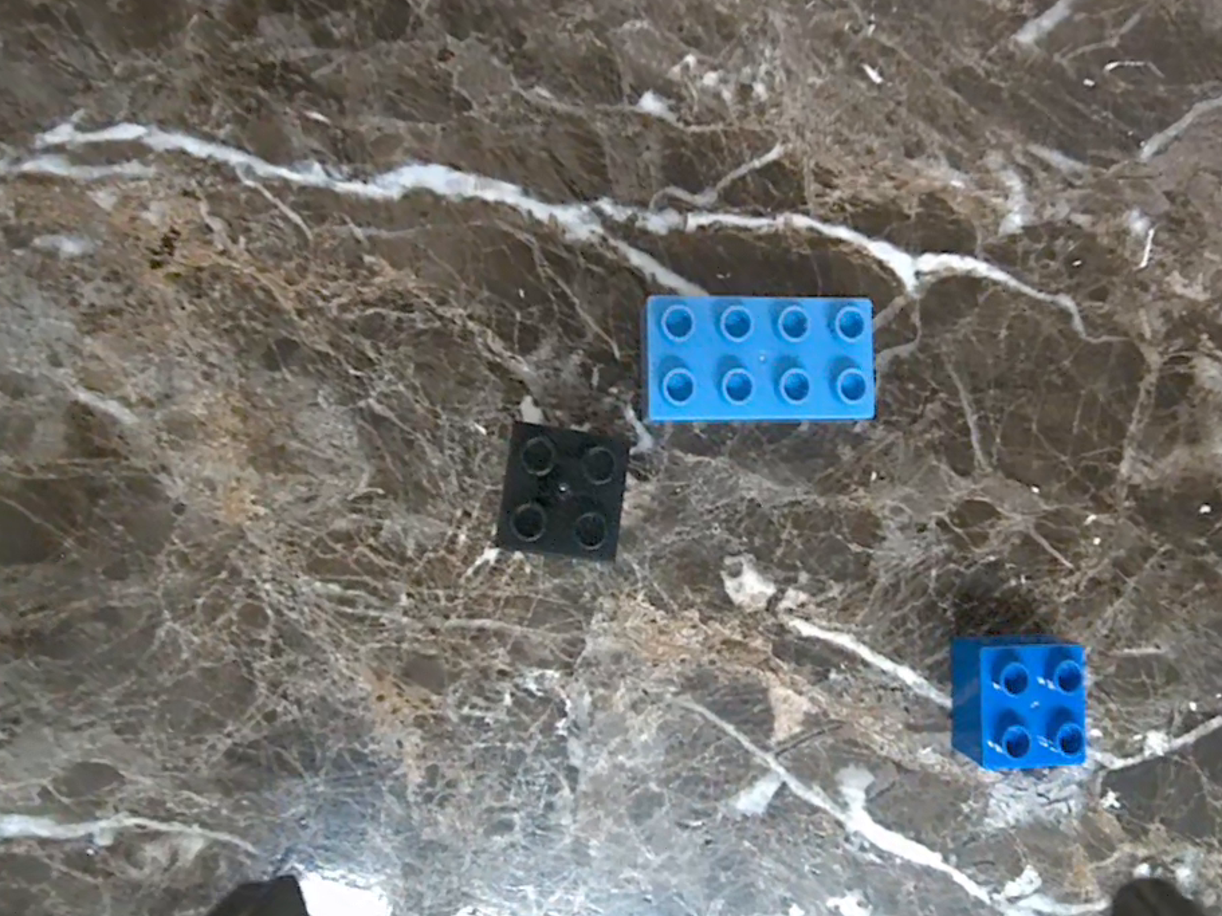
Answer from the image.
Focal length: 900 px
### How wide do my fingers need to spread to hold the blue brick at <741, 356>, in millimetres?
The blue brick at <741, 356>: about 31 mm.

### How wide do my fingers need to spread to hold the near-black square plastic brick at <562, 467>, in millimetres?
The near-black square plastic brick at <562, 467>: about 31 mm.

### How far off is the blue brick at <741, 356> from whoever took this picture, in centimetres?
Estimated at 25 cm.

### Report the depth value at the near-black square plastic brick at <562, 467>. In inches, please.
Somewhere near 9 in.

